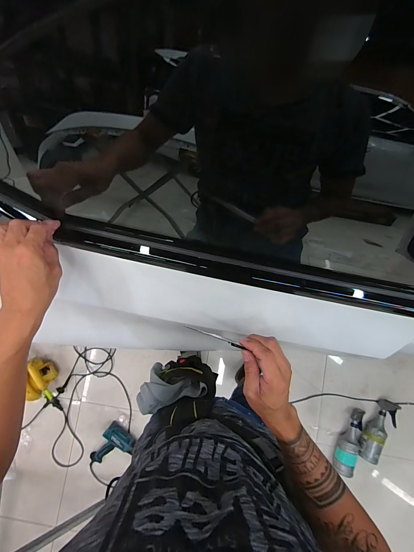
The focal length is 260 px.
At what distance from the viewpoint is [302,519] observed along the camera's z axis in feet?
1.163

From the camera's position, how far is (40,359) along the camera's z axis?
4.408 ft

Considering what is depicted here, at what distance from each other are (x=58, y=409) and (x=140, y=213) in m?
1.179

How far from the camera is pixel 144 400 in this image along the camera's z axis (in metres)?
0.583

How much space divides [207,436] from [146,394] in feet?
0.797

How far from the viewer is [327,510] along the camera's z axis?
34.2cm

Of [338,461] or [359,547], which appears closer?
[359,547]

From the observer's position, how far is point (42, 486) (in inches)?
52.08

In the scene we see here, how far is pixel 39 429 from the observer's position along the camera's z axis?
4.410 feet

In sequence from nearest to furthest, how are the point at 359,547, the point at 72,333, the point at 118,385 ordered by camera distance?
the point at 359,547, the point at 72,333, the point at 118,385

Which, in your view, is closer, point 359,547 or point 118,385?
point 359,547

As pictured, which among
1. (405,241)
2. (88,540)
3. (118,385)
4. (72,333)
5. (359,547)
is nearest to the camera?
(88,540)

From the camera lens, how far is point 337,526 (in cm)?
33.3

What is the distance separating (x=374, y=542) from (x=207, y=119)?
69.3cm

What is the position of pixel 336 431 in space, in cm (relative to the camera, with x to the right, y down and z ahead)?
(66.1, 79.4, 133.2)

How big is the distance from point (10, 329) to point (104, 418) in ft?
4.158

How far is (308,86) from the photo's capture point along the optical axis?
429 mm

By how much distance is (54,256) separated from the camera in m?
0.347

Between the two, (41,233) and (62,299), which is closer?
(41,233)

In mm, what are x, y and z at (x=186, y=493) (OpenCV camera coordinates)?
(-22, 231, 278)

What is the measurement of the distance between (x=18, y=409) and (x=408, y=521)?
1984 millimetres

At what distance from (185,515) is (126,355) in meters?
1.216

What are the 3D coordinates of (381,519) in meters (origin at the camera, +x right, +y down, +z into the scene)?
(0.915, 1.273, 1.365)
